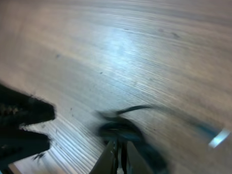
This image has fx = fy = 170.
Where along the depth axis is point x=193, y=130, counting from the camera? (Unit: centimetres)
26.2 cm
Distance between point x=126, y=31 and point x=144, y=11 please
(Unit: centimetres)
5.6 cm
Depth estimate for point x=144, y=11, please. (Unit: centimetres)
34.3 cm
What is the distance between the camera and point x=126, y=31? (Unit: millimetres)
356 mm
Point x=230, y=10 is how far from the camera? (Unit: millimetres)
265 mm
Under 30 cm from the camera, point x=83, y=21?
No
